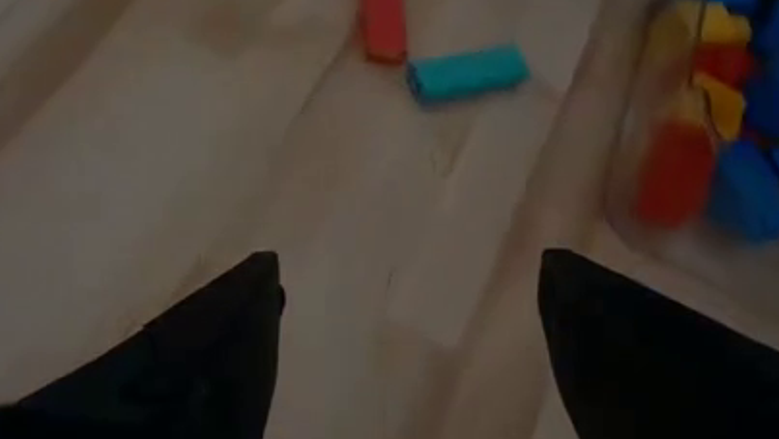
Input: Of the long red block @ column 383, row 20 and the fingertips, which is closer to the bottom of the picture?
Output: The fingertips.
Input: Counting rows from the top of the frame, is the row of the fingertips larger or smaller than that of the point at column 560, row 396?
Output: Smaller.
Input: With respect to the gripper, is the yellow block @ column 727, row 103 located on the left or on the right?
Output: Right.
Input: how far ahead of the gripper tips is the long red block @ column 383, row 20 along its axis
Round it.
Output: 30 centimeters.
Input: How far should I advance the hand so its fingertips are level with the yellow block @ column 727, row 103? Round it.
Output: 25 centimeters.
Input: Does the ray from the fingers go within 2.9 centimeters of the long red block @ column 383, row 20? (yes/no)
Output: Yes.
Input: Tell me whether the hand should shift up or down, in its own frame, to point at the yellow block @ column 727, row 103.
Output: Down.
